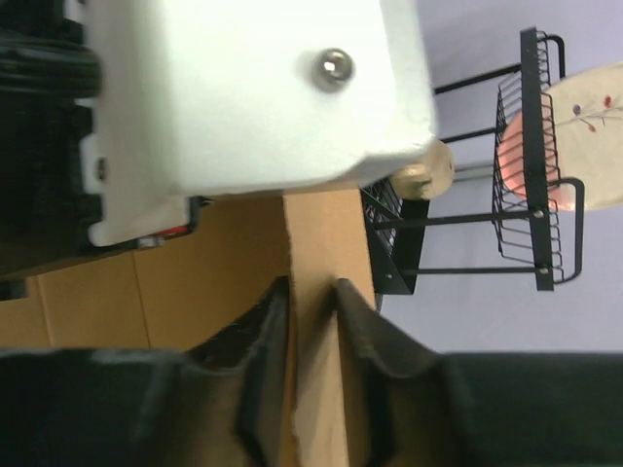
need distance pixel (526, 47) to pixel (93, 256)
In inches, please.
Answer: 20.7in
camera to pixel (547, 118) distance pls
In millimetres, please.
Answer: 406mm
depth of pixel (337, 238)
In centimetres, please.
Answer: 14.7cm
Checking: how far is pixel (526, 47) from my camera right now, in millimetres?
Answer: 451mm
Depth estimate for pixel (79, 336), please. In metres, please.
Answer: 0.218m
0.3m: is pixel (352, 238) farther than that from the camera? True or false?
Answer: false
